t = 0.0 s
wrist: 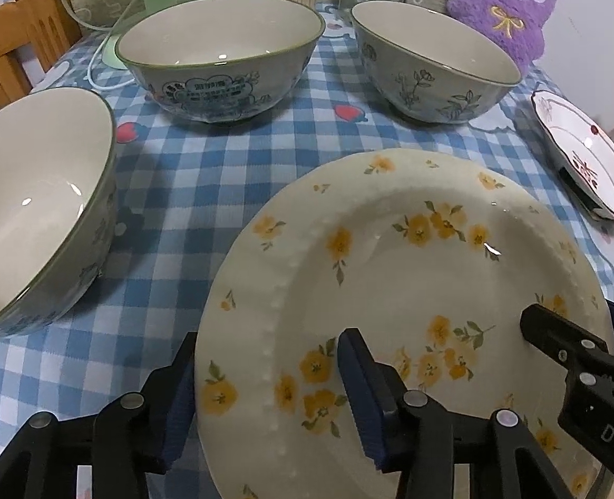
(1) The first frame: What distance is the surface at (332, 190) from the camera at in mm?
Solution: Around 138 millimeters.
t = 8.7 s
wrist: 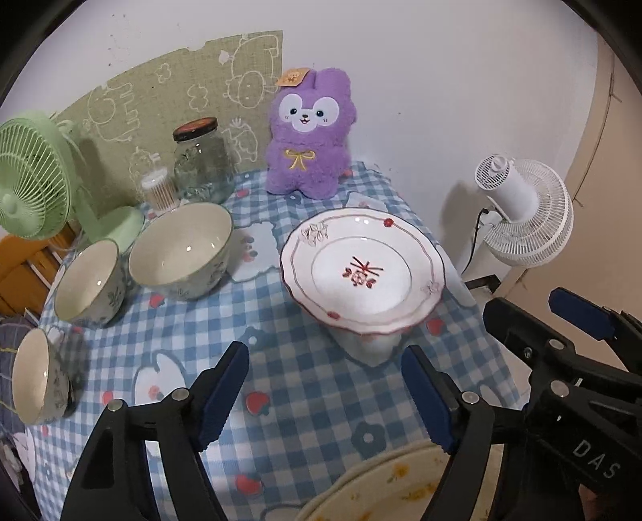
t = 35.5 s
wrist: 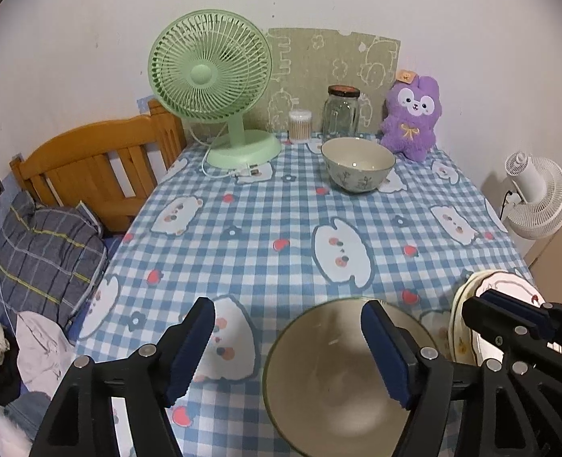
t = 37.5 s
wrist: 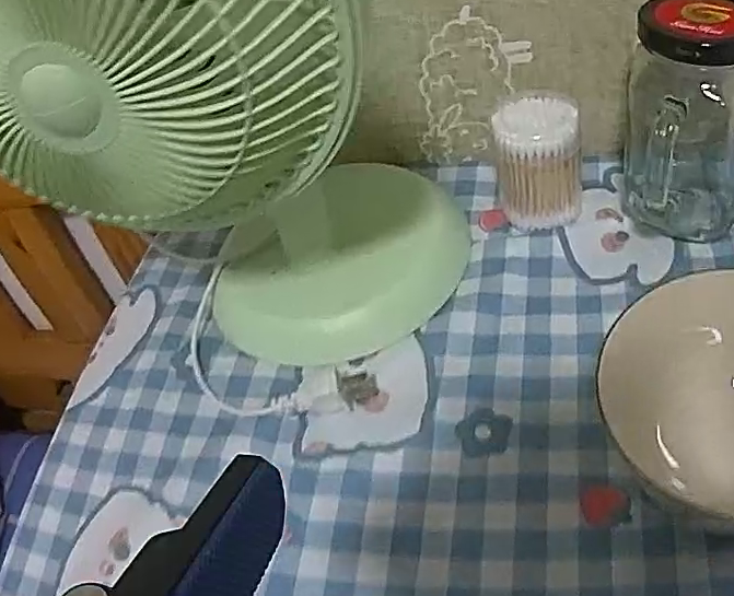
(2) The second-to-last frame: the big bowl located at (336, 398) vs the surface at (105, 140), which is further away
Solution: Farther: the surface at (105, 140)
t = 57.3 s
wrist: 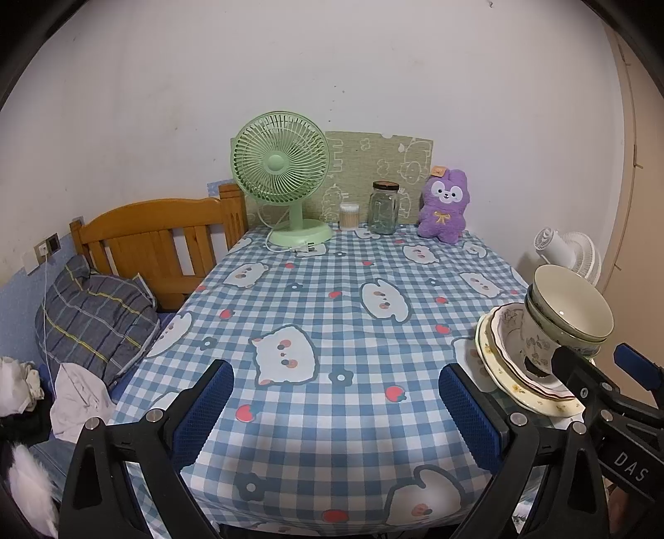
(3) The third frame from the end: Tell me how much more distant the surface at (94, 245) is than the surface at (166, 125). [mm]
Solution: Roughly 123 millimeters.
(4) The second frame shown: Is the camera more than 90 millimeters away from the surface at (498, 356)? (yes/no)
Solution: yes
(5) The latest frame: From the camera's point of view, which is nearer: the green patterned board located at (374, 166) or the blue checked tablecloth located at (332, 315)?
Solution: That would be the blue checked tablecloth.
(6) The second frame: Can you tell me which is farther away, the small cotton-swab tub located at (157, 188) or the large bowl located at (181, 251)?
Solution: The small cotton-swab tub is further.
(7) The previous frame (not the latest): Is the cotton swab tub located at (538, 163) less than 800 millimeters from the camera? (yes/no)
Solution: yes
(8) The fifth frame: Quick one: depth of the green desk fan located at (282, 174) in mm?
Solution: Looks like 479 millimeters.
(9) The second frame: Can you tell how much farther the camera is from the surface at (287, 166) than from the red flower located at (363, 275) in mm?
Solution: 59 millimeters.
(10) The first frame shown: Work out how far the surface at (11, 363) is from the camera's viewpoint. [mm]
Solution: About 109 millimeters.
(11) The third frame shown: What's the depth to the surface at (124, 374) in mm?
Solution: Its depth is about 57 millimeters.
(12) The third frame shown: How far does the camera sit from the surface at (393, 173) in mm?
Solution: Its depth is about 462 millimeters.
